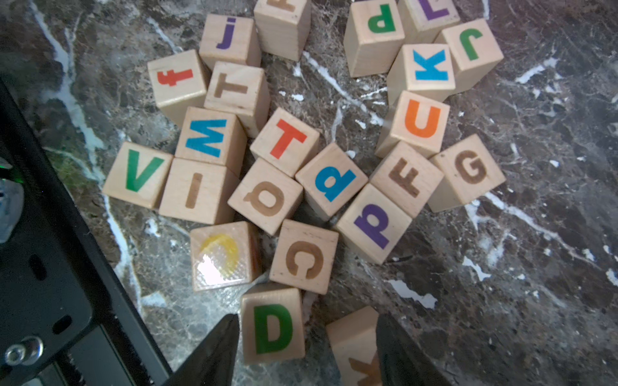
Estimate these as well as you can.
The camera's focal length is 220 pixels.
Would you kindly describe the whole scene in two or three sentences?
Many wooden cubes with colourful letters on them are clustered on a dark, marbled surface with white veins. Two dark gripper fingers reach in from the bottom edge, near a few of the cubes. Part of a black object with holes and a metallic round fitting is visible along the left side.
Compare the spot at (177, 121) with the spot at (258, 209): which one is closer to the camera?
the spot at (258, 209)
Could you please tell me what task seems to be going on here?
The gripper appears to be picking up or sorting wooden letter blocks.
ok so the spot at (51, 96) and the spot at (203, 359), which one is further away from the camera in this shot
the spot at (51, 96)
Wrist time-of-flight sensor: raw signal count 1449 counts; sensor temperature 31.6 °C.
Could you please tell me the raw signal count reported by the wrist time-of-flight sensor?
1449 counts
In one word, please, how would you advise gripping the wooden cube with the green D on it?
Gently
